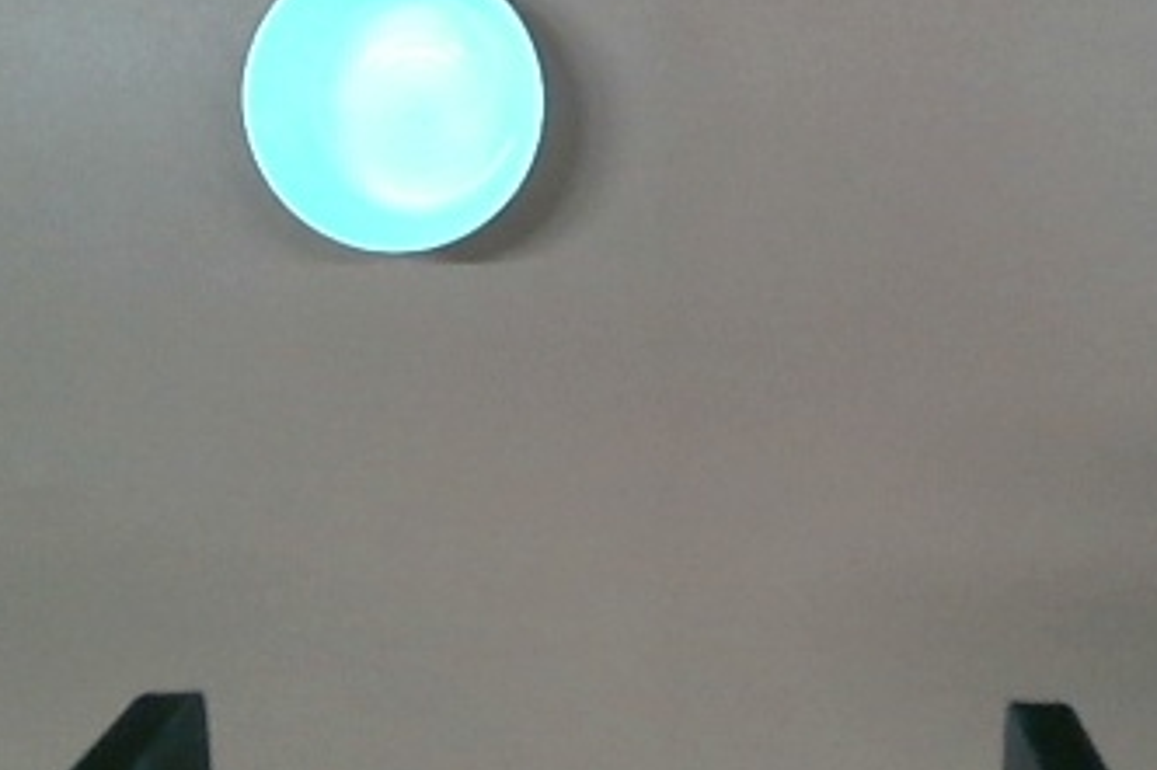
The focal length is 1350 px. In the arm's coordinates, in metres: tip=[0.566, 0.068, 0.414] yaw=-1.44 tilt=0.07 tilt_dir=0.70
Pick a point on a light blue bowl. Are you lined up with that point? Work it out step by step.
Light blue bowl: pixel (395, 81)
Spot straight below the gripper: (712, 328)
Error right in the image: about -0.130 m
Error up in the image: about 0.105 m
Image right, in the arm's axes = (cos(yaw), sin(yaw)) = (cos(-1.44), sin(-1.44)) = (0.130, -0.991)
Image up, in the arm's axes = (-sin(yaw), cos(yaw)) = (0.991, 0.130)
Move = error right * image right + error up * image up = -0.130 * (0.130, -0.991) + 0.105 * (0.991, 0.130) = (0.087, 0.142) m
Target = tip + move = (0.566, 0.068) + (0.087, 0.142) = (0.653, 0.210) m
Distance to move = sqrt(0.087^2 + 0.142^2) = 0.167 m
Lined up (within 0.02 m)? 0.167 >= 0.02, so no
